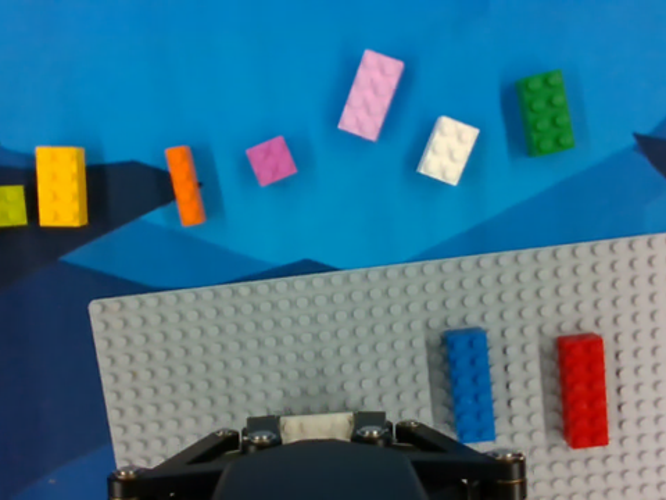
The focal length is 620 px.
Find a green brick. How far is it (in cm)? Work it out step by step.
Pixel: (544, 110)
Endpoints: (538, 75), (552, 151)
Size in pixels = sqrt((552 - 538)^2 + (151 - 75)^2) = 77 px
Physical size: about 3.1 cm
Distance from the camera = focal length * physical size / size in pixels = 620 * 3.1 / 77 = 25.0 cm
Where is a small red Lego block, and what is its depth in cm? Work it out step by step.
Pixel: (582, 347)
Endpoints: (579, 335), (588, 446)
Size in pixels = sqrt((588 - 579)^2 + (446 - 335)^2) = 111 px
Physical size: about 4.8 cm
Distance from the camera = focal length * physical size / size in pixels = 620 * 4.8 / 111 = 26.8 cm
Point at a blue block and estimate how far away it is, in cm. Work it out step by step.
Pixel: (466, 340)
Endpoints: (465, 329), (477, 442)
Size in pixels = sqrt((477 - 465)^2 + (442 - 329)^2) = 114 px
Physical size: about 4.9 cm
Distance from the camera = focal length * physical size / size in pixels = 620 * 4.9 / 114 = 26.6 cm
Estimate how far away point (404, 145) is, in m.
0.264
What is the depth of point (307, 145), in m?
0.264
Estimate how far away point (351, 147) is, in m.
0.264
